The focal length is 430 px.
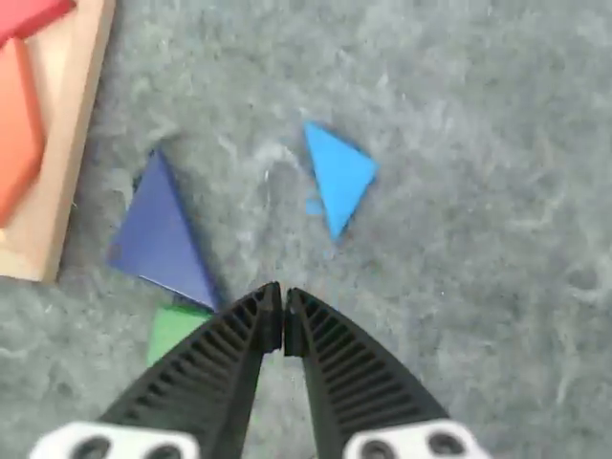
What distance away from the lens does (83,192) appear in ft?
0.573

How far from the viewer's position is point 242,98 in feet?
0.582

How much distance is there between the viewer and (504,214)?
178 millimetres

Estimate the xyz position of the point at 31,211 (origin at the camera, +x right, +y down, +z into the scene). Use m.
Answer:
(-0.110, -0.007, 0.168)

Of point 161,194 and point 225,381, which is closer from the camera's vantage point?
point 225,381

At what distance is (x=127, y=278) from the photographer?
0.571ft

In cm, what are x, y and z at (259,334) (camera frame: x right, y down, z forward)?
(-1.5, 2.7, 11.3)

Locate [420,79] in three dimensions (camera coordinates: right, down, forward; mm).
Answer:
(43, -62, 180)

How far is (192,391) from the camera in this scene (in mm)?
87

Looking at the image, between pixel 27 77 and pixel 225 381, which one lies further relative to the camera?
pixel 27 77

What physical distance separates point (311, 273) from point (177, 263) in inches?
2.06

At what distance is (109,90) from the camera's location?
6.94 inches

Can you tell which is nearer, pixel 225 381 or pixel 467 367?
pixel 225 381

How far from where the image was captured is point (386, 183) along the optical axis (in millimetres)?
178

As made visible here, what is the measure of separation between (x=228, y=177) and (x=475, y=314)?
115 mm

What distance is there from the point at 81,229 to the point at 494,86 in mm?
179

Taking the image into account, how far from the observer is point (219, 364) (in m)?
0.096

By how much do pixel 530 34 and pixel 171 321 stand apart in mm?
187

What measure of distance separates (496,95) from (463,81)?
0.015 meters

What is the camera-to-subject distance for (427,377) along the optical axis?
0.574 ft
